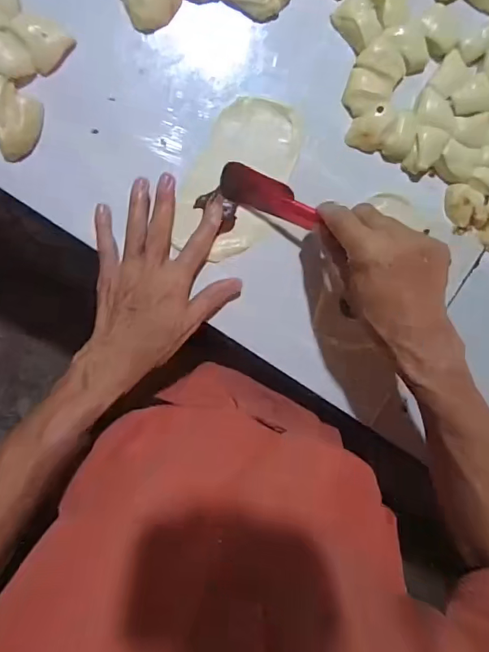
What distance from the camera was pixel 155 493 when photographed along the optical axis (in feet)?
1.060

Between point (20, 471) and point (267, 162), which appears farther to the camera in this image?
point (267, 162)

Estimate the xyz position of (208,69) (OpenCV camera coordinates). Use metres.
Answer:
(-0.033, -0.239, 0.373)

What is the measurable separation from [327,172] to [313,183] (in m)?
0.018

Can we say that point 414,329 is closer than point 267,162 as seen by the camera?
Yes

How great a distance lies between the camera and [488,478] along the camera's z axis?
1.091 ft

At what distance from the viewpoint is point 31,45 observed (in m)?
0.344

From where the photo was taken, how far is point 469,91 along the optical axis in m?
0.387

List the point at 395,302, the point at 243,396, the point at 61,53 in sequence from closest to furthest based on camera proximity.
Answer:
the point at 395,302
the point at 61,53
the point at 243,396

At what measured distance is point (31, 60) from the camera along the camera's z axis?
352 millimetres

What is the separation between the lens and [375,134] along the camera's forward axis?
1.281 ft

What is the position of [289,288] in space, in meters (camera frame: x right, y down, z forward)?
(0.052, -0.047, 0.489)

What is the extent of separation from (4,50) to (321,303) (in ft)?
1.163

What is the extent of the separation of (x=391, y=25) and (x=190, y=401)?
41.1 cm

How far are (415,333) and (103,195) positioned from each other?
29.7 cm

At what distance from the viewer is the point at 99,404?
37.2 centimetres

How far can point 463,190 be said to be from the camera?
0.409m

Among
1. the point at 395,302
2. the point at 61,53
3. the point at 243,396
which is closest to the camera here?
the point at 395,302

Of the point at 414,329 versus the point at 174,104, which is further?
the point at 174,104

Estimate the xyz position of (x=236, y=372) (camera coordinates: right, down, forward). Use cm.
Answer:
(-0.8, 4.6, 51.7)

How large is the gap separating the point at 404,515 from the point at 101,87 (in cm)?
48.8

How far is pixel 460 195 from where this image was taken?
16.14 inches

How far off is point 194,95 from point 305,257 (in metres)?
0.182
